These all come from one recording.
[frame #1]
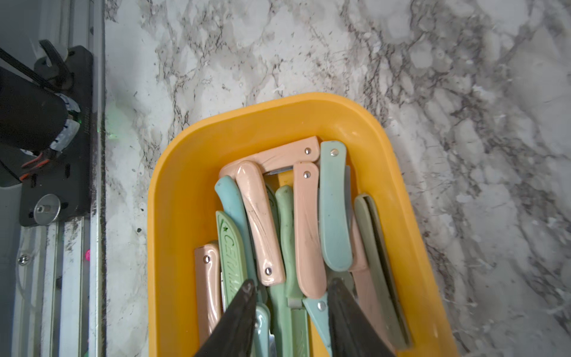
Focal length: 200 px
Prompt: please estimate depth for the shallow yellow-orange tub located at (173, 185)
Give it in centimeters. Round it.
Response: Looks like 15cm.

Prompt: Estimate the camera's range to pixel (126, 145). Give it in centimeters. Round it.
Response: That's 22cm.

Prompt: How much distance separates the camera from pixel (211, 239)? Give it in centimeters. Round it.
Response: Looks like 18cm.

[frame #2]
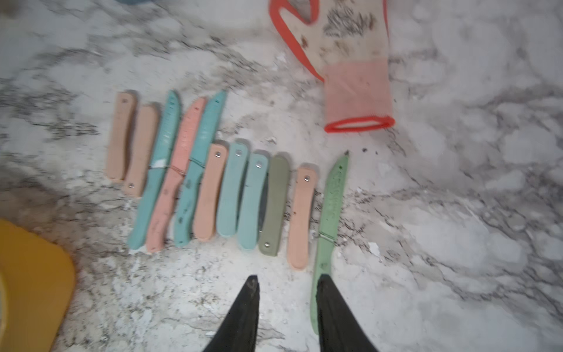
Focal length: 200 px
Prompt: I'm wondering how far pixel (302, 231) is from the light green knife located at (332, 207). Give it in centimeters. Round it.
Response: That's roughly 4cm.

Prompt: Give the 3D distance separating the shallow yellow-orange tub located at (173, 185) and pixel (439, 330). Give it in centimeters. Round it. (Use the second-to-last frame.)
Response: ~18cm

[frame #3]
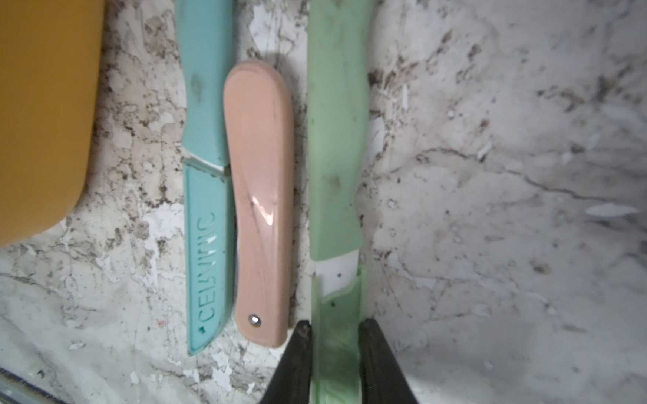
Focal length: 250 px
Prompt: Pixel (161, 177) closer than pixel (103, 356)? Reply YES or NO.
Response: YES

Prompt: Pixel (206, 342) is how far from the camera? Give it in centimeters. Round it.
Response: I'd say 11cm.

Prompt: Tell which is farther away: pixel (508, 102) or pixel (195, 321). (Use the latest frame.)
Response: Pixel (195, 321) is the farther one.

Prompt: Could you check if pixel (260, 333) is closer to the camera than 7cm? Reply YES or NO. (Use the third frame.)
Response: NO

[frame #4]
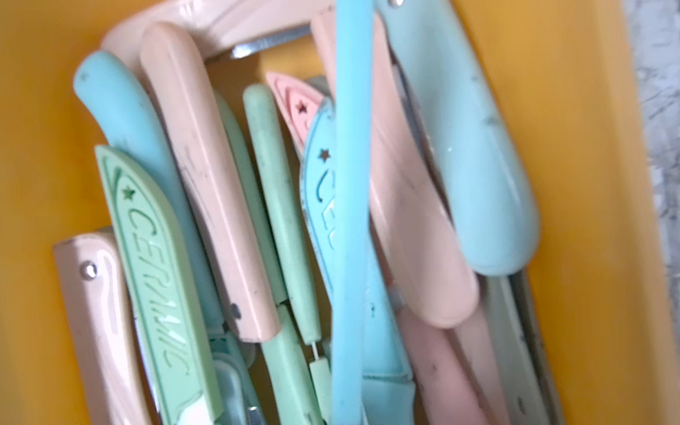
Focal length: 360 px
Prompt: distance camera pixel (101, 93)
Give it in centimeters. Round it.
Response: I'd say 11cm.

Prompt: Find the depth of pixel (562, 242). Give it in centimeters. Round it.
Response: Roughly 10cm.

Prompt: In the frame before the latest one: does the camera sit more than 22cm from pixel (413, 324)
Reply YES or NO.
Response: NO

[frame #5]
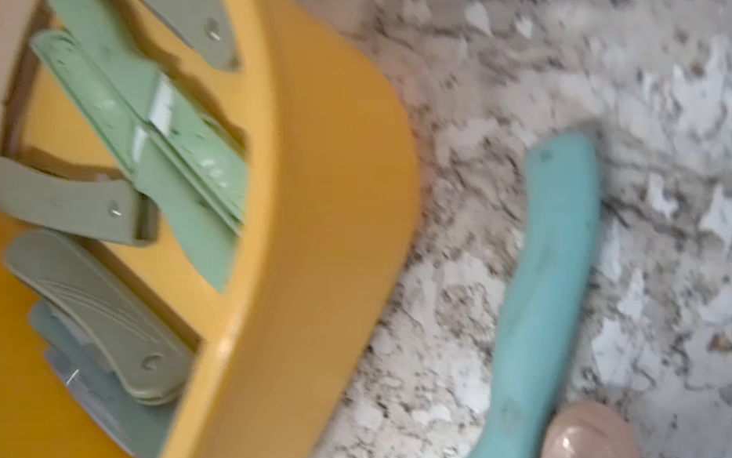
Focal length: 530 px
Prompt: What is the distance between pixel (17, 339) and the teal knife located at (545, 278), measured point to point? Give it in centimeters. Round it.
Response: Just about 20cm.

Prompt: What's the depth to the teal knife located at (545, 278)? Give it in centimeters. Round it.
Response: It's 11cm away.

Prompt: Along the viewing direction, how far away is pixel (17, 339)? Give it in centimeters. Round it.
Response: The camera is 22cm from pixel (17, 339).

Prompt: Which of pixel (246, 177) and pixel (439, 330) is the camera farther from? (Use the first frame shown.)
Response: Pixel (246, 177) is further away.

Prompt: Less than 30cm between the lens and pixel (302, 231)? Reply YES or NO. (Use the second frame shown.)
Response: YES

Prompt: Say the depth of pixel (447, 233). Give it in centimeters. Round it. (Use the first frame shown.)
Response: Close to 17cm.

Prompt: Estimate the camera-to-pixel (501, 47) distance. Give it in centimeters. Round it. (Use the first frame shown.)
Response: 20cm or so.

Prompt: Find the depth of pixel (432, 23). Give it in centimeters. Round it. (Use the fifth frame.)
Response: It's about 15cm away.

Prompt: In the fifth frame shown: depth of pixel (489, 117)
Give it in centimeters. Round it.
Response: It's about 13cm away.

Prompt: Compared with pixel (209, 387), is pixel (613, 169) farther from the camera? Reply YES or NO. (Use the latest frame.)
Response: YES

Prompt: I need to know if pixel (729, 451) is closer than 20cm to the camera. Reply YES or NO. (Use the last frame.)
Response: YES

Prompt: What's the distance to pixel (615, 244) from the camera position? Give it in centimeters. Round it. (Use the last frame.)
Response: Roughly 11cm.

